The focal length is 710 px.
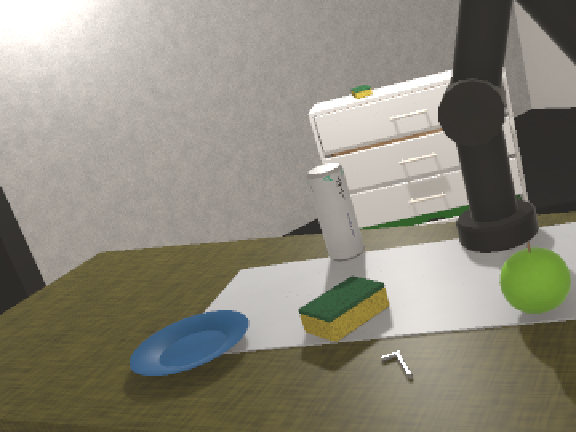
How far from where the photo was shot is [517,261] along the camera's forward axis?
2.323ft

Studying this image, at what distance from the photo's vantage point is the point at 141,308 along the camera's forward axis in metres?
1.08

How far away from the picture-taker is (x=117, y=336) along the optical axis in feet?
3.30

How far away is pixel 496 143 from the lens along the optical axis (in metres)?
0.87

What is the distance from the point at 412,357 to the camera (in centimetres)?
72.1

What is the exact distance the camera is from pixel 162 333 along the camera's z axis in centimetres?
93.2

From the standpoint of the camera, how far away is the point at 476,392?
2.069ft

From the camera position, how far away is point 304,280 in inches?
39.08

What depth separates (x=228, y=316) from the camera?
923 mm
